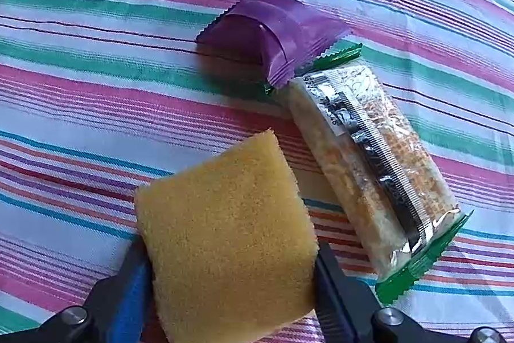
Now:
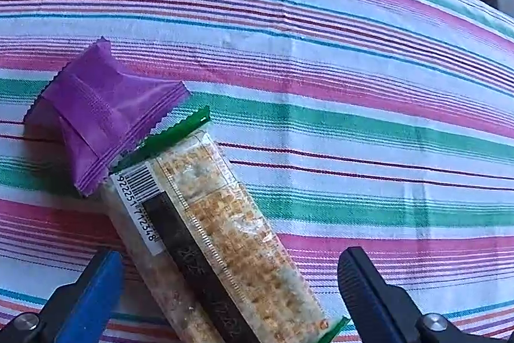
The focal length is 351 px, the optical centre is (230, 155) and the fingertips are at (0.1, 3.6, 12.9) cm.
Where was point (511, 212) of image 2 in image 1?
out of view
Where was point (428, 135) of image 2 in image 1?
[508, 101]
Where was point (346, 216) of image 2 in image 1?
[457, 145]
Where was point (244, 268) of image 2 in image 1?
[402, 154]
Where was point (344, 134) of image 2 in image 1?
[449, 87]
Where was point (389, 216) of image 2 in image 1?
[486, 152]
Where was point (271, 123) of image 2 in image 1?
[399, 70]
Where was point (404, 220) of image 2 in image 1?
[496, 158]
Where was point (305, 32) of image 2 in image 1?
[414, 12]
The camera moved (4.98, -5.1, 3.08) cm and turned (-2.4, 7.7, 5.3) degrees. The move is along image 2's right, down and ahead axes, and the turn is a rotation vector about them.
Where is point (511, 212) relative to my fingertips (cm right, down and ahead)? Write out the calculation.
Same point in image 1: out of view, so can't triangulate
Estimated depth ≈ 16.2 cm
Right of the camera ≈ 17.3 cm
Down from the camera ≈ 3.5 cm
From the fingertips = (right, down, depth) - fingertips = (17.3, 3.5, 16.2) - (0.1, 3.6, 12.9) = (17.2, -0.1, 3.3) cm
If I closed now, would that point be between the fingertips? no
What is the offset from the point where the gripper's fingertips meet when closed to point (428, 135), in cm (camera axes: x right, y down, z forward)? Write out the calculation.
Same point in image 1: (508, 101)
Lens distortion: too large to triangulate
Estimated depth ≈ 17.5 cm
Right of the camera ≈ 11.2 cm
Down from the camera ≈ -1.1 cm
From the fingertips = (right, down, depth) - fingertips = (11.2, -1.1, 17.5) - (0.1, 3.6, 12.9) = (11.1, -4.7, 4.6) cm
If I closed now, would that point be between the fingertips? no
